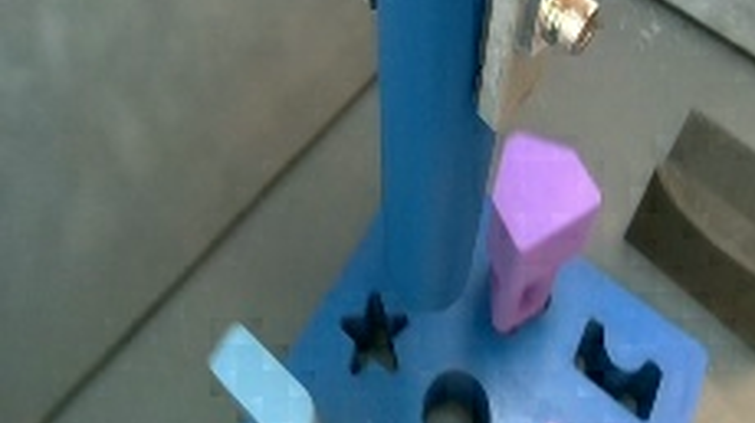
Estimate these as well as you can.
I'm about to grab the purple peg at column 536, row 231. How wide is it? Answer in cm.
5.0
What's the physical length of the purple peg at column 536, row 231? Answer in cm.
10.2
